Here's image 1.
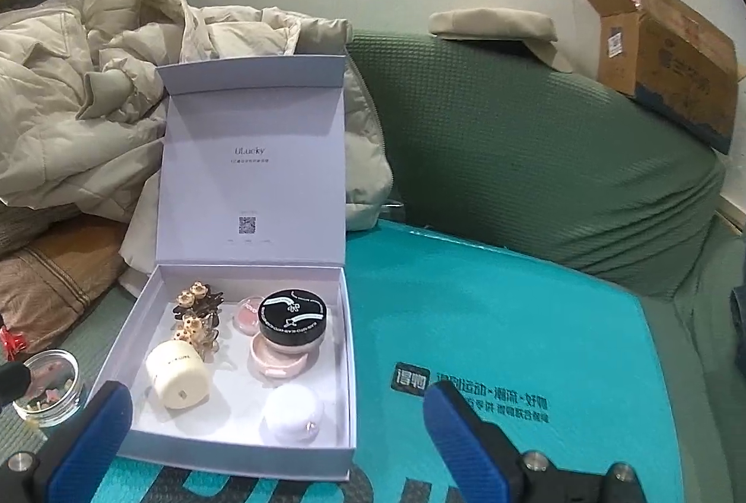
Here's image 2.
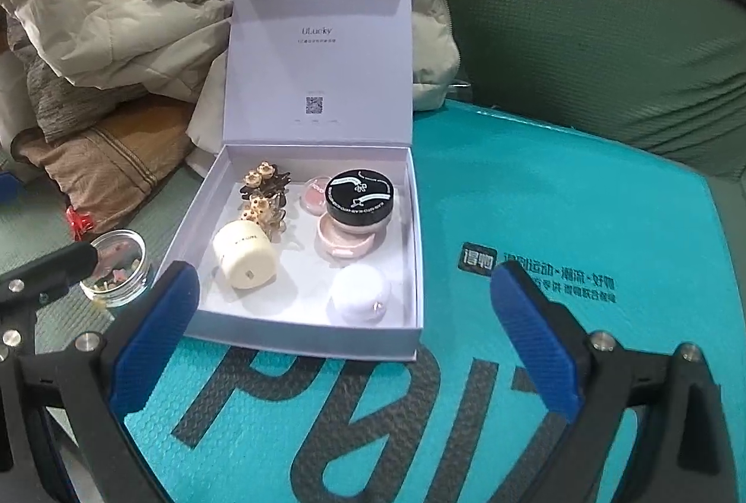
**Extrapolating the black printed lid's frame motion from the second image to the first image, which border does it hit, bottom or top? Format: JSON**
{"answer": "bottom"}

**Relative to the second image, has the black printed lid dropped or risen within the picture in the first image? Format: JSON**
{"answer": "dropped"}

